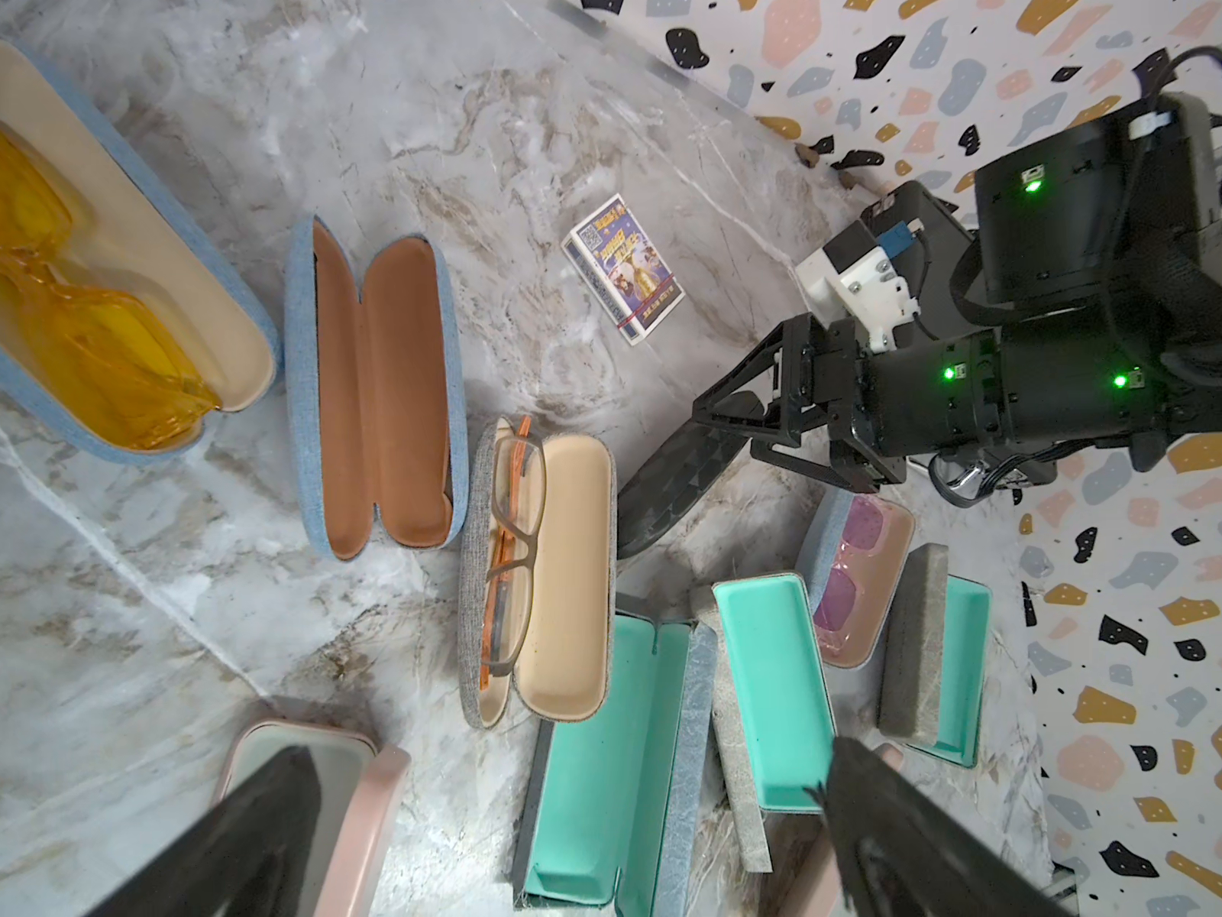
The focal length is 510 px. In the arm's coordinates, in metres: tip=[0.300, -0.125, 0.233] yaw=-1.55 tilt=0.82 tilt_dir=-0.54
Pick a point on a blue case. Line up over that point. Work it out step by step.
Blue case: at (1, 78)
Spot straight below the gripper: (375, 647)
Offset right in the image ≈ -0.165 m
Offset up in the image ≈ 0.221 m
Image right, in the arm's axes = (cos(yaw), sin(yaw)) = (cos(-1.55), sin(-1.55)) = (0.021, -1.000)
Image up, in the arm's axes = (-sin(yaw), cos(yaw)) = (1.000, 0.021)
Move = offset right × image right + offset up × image up = -0.165 × (0.021, -1.000) + 0.221 × (1.000, 0.021) = (0.218, 0.170) m
Target = tip + move = (0.300, -0.125) + (0.218, 0.170) = (0.518, 0.045) m
Length of the move = √(0.218² + 0.170²) = 0.276 m
Lined up before the move (within 0.02 m)? 0.276 ≥ 0.02, so no
